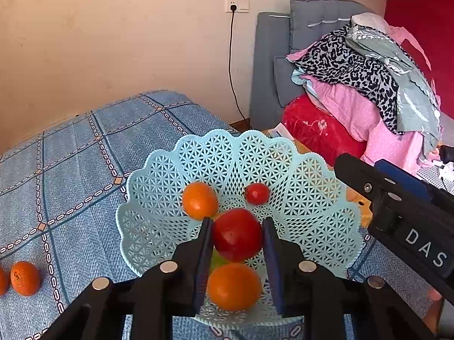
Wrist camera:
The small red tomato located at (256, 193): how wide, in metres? Best guess: 0.028 metres.
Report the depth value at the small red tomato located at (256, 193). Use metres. 0.245 metres.
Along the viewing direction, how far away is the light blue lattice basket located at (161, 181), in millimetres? The depth is 232 millimetres.
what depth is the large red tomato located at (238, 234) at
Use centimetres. Maybe 10.9 centimetres.
